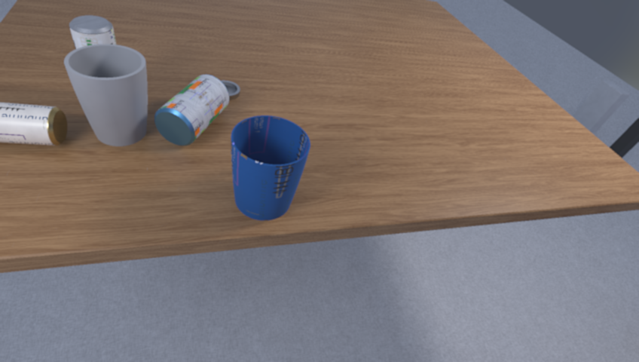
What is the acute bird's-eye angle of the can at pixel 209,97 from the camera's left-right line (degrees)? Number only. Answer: 74
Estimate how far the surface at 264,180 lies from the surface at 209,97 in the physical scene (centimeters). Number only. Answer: 22.1
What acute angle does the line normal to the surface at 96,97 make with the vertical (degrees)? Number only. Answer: 86
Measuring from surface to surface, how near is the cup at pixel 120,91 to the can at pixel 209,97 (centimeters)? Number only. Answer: 1.3
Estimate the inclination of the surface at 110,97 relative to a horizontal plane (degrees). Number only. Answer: 86
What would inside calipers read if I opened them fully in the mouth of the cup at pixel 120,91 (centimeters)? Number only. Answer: 8.5
